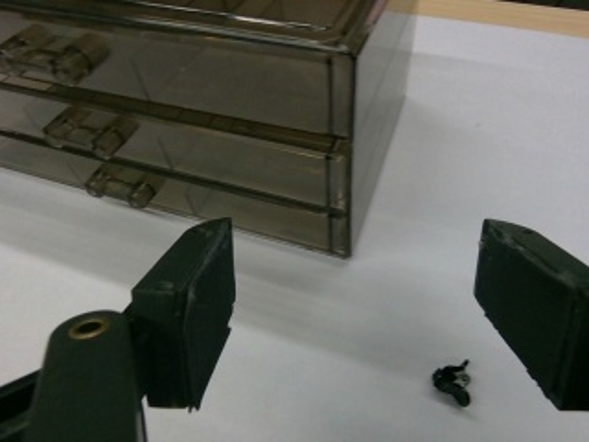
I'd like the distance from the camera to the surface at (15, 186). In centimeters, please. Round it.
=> About 24 cm from the camera.
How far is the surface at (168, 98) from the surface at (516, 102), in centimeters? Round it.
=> The distance is about 21 cm.
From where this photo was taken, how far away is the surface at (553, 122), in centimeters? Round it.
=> 23 cm.
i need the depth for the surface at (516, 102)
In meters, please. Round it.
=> 0.24 m from the camera.
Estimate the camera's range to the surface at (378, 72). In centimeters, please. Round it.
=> 14 cm or so.
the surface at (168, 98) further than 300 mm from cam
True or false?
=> False.
